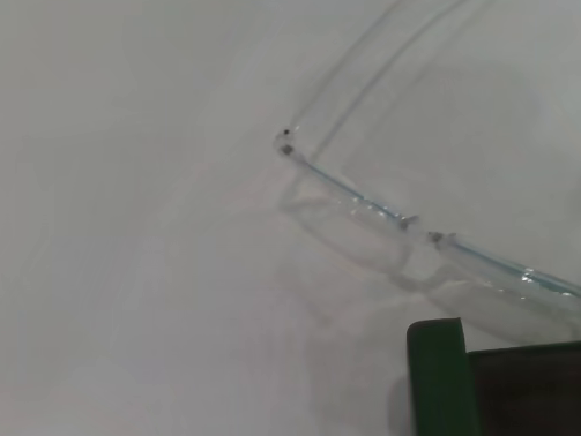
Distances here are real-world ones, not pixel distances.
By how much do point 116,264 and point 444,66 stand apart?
0.19 meters

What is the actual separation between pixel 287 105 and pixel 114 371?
0.16 metres

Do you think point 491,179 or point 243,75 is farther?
point 243,75

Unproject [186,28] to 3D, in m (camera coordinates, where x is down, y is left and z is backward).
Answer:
(-0.108, 0.059, -0.400)

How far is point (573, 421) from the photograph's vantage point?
0.24 meters

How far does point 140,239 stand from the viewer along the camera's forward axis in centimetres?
36.2

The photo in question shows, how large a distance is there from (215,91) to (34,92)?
5.02 inches

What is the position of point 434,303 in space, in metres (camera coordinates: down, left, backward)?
(0.036, -0.060, -0.292)

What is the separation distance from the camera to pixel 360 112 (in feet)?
1.11

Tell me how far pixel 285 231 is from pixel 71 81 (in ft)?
0.59

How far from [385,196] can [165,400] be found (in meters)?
0.14

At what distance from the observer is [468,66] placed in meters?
0.33

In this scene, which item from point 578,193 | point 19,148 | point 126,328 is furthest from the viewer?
point 19,148

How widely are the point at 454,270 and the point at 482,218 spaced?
0.082 ft

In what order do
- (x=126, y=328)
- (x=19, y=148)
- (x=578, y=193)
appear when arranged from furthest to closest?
(x=19, y=148) > (x=126, y=328) > (x=578, y=193)

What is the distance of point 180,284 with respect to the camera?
34.4 centimetres

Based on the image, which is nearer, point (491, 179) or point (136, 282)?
point (491, 179)

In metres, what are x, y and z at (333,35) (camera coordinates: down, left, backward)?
(-0.093, -0.022, -0.360)

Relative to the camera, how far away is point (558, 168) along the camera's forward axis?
0.959ft

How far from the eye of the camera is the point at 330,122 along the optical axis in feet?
1.12

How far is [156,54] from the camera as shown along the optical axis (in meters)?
0.40

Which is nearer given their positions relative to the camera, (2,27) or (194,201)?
(194,201)

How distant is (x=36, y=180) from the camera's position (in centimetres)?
40.4
